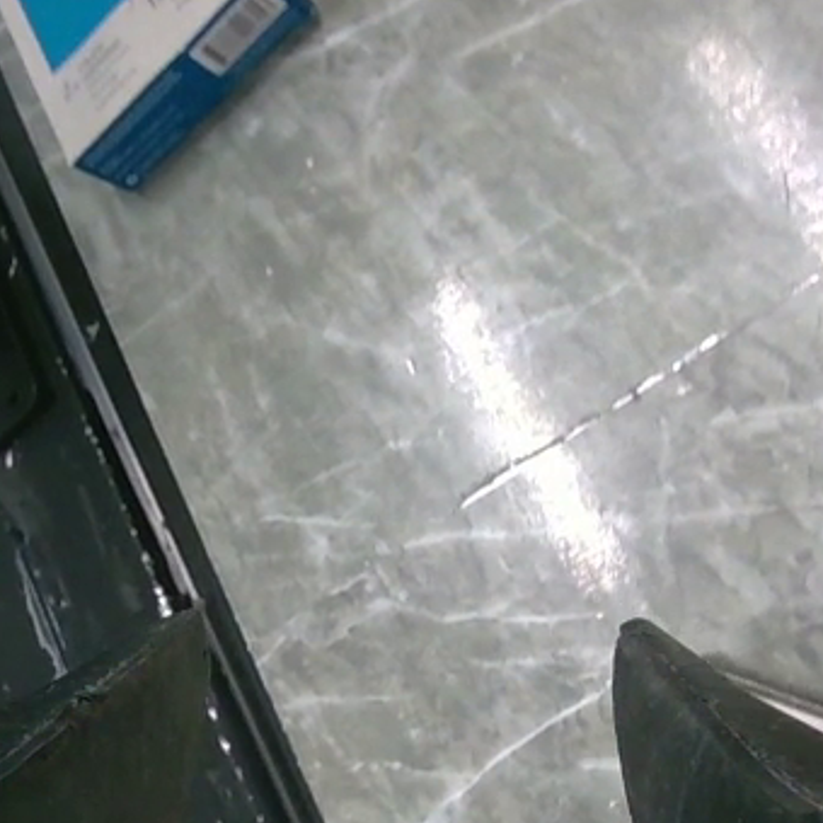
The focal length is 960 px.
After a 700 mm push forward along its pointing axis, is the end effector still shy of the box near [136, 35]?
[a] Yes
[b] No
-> [b] No
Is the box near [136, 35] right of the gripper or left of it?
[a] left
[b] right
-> [a] left
